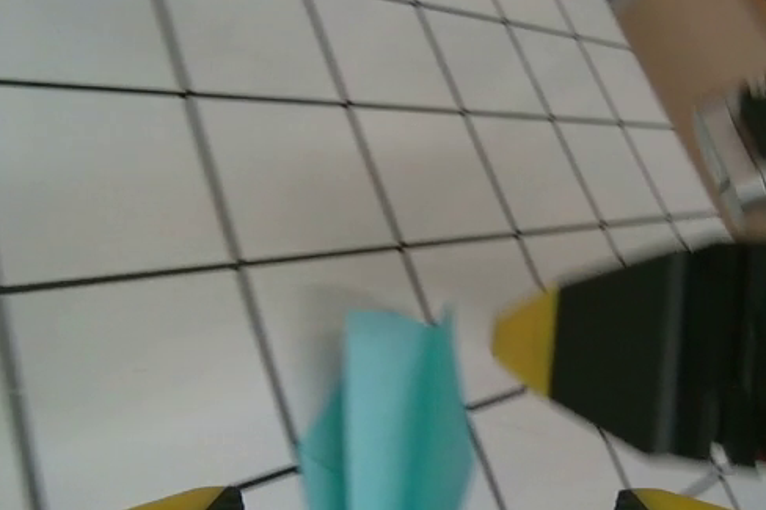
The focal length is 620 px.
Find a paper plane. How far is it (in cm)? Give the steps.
Location: (388, 493)
Opposite edges: (305, 487), (466, 487)
Apparent size = 466 - 305 = 161 px
Real size ≈ 7.1 cm
Depth = focal length · real size / apparent size = 620 · 7.1 / 161 = 27.3 cm
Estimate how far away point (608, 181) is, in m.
0.521
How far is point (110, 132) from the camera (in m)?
0.292
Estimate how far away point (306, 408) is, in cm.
28.9
